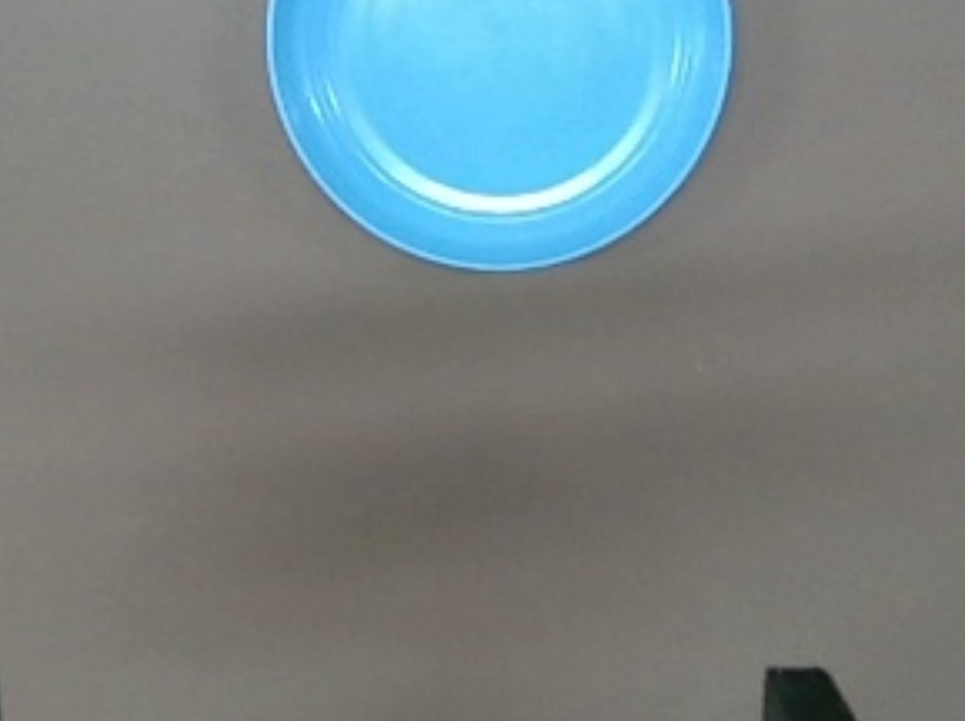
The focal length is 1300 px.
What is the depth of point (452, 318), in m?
0.60
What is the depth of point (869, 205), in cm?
58.3
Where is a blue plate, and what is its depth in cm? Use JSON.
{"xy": [499, 41], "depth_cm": 56.9}
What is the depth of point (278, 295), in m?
0.59
